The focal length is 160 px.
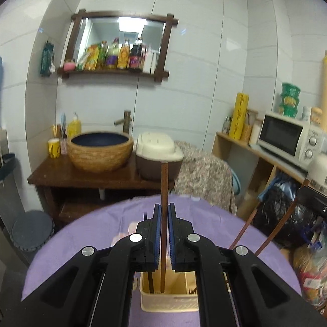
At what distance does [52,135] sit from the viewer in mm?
860

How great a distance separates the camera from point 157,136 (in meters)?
0.799

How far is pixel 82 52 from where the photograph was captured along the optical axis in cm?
76.1

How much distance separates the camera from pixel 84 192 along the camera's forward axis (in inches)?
38.15

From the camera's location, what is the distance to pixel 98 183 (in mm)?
670

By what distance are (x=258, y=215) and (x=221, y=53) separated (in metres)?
1.225

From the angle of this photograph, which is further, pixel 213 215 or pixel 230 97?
pixel 230 97

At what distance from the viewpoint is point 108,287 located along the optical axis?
42 mm

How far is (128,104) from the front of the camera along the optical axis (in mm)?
1000

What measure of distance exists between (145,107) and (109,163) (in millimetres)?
531

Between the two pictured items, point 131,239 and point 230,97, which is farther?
point 230,97

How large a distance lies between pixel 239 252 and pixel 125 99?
1.084 m

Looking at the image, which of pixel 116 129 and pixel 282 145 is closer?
pixel 282 145

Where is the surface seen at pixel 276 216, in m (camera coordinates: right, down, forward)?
(0.562, 0.257, 0.582)

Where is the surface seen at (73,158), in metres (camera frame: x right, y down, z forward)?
(-0.439, -0.027, 0.668)

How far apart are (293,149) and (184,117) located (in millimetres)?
800

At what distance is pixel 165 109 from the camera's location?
1.078 m
